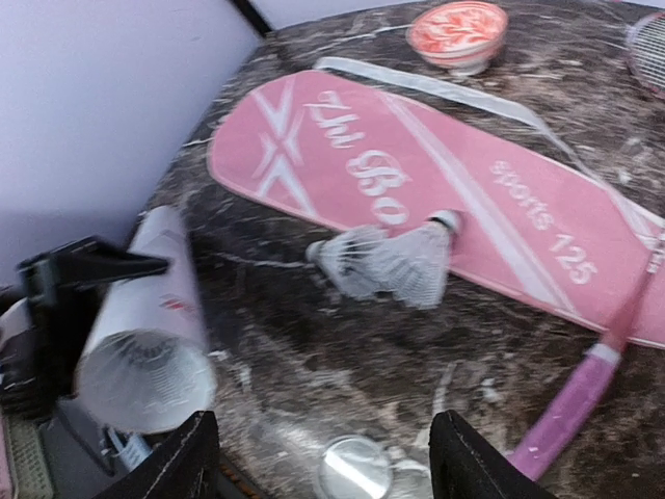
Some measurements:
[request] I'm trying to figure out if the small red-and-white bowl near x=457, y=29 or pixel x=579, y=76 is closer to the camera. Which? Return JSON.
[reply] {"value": "pixel x=579, y=76"}
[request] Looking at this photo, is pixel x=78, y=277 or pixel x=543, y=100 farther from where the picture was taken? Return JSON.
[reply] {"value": "pixel x=543, y=100"}
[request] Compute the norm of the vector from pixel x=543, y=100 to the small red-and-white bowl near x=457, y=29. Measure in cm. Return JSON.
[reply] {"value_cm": 15.0}
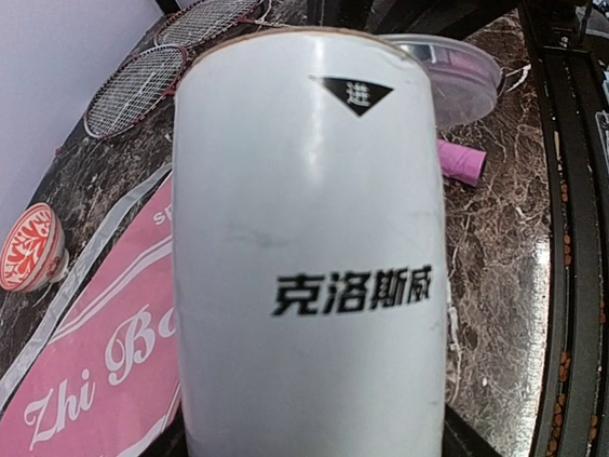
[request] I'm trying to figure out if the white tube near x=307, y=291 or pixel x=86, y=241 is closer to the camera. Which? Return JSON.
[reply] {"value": "white tube near x=307, y=291"}
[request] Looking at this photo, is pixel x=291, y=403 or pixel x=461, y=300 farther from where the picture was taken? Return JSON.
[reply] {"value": "pixel x=461, y=300"}
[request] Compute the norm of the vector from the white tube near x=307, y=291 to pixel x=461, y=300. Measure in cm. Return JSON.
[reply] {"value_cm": 22.4}
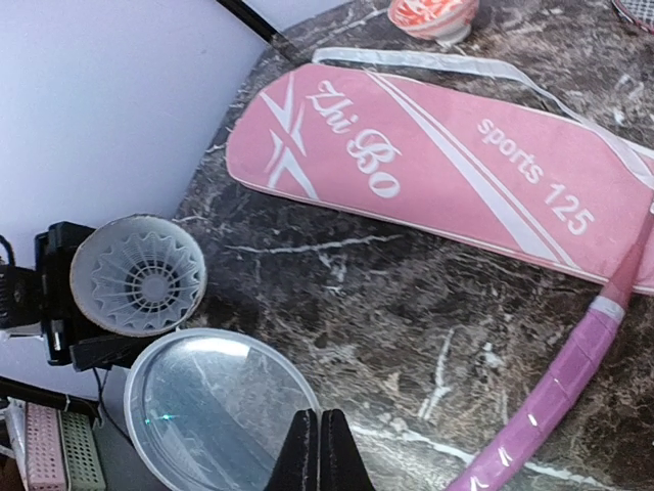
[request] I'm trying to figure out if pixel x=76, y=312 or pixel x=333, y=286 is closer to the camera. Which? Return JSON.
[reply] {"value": "pixel x=76, y=312"}
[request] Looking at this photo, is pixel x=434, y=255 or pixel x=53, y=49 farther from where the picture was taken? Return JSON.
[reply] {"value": "pixel x=53, y=49"}
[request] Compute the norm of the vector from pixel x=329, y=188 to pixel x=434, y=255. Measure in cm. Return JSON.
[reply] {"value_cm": 14.8}
